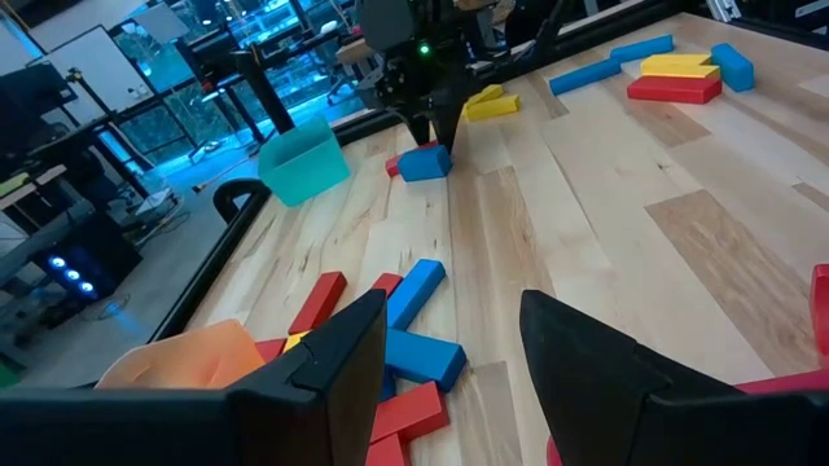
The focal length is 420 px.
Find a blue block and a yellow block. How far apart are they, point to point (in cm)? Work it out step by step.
Blue block: pixel (424, 357), depth ≈ 28.6 cm
Yellow block: pixel (496, 108), depth ≈ 60.8 cm
Offset across the image ≈ 29.2 cm
Depth offset = 60.8 - 28.6 = 32.2 cm
Distance = √(offset across the image² + depth offset²) = √(29.2² + 32.2²) = 43.5 cm
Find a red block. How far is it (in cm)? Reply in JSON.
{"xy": [317, 308], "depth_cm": 38.4}
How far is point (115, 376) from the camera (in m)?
0.334
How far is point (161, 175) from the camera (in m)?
4.086
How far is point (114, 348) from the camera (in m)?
2.510
